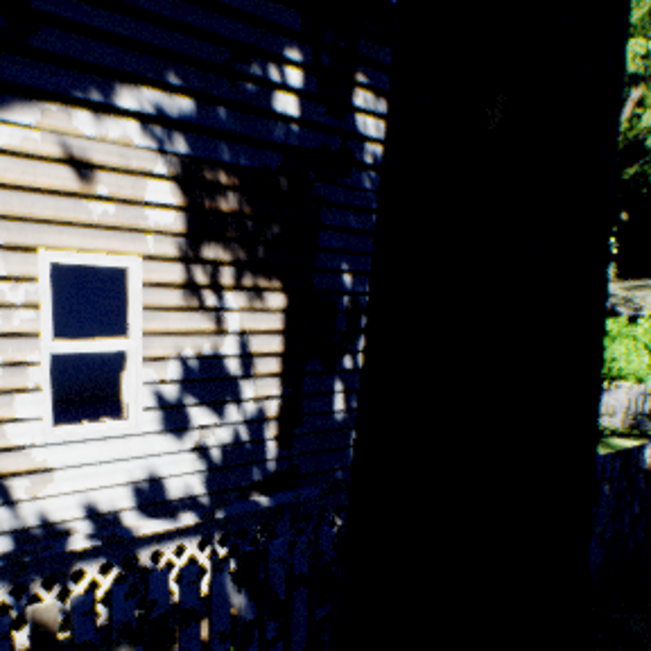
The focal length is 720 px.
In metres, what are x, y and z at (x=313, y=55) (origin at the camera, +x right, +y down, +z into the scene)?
(-0.22, -2.77, 8.26)

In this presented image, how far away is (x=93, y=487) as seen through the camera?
20.3ft

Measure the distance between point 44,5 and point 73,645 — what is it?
16.1ft

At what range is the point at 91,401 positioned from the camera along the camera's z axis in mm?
16725

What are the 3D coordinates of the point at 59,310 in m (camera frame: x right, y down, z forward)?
(-6.32, -0.38, 16.63)

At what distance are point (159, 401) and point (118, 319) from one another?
11.8 meters

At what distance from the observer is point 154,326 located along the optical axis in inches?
264

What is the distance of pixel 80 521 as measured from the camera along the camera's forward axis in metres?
6.07

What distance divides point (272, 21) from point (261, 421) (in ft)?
13.1

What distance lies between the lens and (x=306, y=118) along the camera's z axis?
8.21 meters

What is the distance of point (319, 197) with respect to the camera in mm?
8413

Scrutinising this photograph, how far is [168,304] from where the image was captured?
6.82m

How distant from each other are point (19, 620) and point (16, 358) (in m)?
2.84

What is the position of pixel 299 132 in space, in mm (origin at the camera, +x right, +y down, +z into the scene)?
(-345, -1982, 8133)

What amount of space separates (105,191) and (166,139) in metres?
0.84

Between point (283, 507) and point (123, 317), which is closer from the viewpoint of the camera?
point (283, 507)

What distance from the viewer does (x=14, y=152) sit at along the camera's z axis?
5.65 meters

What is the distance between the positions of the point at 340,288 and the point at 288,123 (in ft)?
6.21

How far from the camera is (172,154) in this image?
22.5ft
